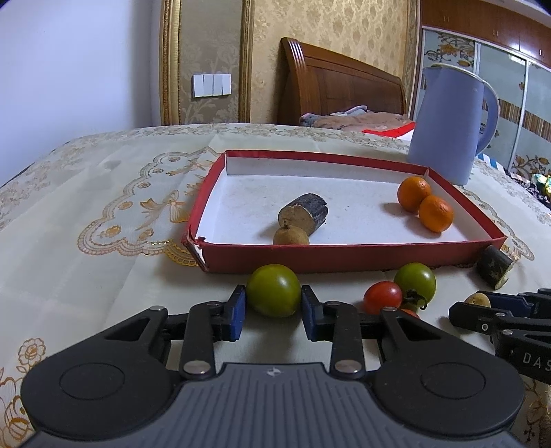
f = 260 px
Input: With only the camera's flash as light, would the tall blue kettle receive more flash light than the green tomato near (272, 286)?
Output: No
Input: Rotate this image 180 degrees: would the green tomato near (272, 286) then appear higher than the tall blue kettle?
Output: Yes
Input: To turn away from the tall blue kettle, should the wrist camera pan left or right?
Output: Left
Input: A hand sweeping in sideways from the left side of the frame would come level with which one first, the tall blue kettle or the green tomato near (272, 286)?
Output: The green tomato
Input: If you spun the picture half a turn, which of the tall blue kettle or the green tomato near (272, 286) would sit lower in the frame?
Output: The tall blue kettle
